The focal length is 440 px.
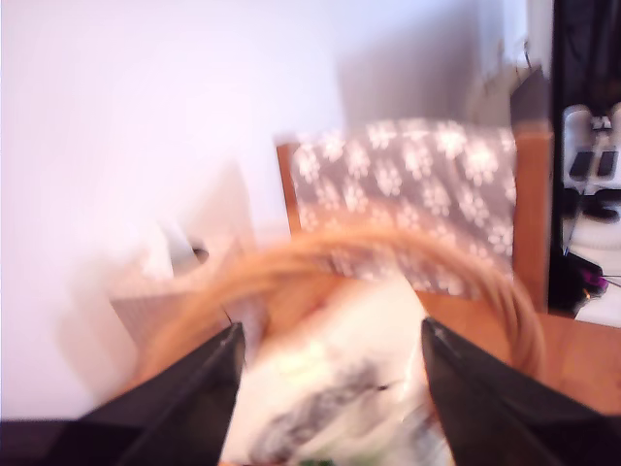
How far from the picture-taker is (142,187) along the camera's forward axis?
506 millimetres

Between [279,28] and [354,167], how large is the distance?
25.9 centimetres

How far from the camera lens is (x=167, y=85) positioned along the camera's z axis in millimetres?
504

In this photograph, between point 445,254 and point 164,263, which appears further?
point 164,263

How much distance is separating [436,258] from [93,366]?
464mm

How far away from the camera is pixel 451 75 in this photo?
1.02m

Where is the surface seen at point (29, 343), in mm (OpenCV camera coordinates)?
(-285, 104, 436)

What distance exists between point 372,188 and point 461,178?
0.337ft

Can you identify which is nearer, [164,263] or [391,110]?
[164,263]

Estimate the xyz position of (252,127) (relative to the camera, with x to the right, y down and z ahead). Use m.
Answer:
(-0.089, -0.152, 0.605)

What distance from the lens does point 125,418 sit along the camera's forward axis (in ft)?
0.26

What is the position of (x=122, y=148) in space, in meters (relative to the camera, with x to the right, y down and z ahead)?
(-0.212, -0.098, 0.481)

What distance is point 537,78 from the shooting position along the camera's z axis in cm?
104.5

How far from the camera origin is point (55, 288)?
1.473 ft

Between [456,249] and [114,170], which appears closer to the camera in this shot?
[456,249]

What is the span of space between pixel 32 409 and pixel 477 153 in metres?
0.51

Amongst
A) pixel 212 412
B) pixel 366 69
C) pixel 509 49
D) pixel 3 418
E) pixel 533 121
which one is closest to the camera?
pixel 212 412

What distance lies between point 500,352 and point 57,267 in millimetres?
431

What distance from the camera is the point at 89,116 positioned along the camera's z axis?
448mm

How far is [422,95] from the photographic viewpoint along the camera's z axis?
3.077 feet

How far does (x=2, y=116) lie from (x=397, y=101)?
665 mm

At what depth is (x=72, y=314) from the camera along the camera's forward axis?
466mm

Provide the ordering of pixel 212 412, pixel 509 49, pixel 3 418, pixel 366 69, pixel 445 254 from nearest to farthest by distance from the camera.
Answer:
pixel 212 412 < pixel 445 254 < pixel 3 418 < pixel 366 69 < pixel 509 49
